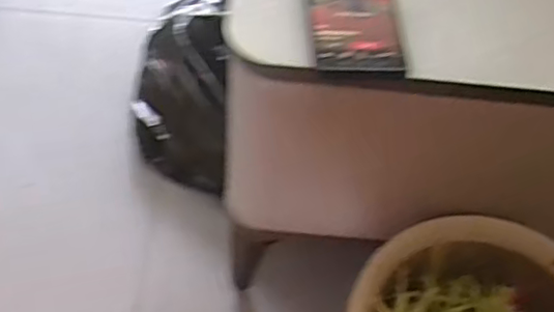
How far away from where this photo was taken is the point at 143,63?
105.2 cm

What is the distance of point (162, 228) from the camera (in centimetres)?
90.6

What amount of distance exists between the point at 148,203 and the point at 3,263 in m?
0.24

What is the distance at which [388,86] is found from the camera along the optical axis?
50.4cm

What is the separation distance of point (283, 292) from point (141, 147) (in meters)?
0.30

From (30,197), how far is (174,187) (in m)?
0.22

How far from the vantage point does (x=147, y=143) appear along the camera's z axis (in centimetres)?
96.1

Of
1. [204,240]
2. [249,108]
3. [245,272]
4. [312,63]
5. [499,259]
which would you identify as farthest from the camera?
[204,240]

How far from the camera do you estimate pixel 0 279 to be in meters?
0.94

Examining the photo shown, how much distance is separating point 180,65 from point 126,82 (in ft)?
0.35

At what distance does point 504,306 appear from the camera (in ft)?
2.16

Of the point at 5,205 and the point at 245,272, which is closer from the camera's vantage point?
the point at 245,272

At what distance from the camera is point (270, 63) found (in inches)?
20.29

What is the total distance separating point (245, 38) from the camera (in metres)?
0.53

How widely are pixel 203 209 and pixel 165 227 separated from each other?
77 millimetres

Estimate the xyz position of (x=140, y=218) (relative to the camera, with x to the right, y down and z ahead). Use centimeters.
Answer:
(-18.5, 8.4, 89.5)

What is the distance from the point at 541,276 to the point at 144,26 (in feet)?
2.32

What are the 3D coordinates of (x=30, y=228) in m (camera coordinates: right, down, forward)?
(-0.361, 0.106, 0.969)

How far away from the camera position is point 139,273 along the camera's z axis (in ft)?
2.85

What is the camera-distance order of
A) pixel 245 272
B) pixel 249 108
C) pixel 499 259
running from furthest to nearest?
1. pixel 245 272
2. pixel 499 259
3. pixel 249 108

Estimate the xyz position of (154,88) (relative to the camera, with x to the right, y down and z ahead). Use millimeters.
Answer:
(-179, -98, 969)

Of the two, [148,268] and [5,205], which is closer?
[148,268]
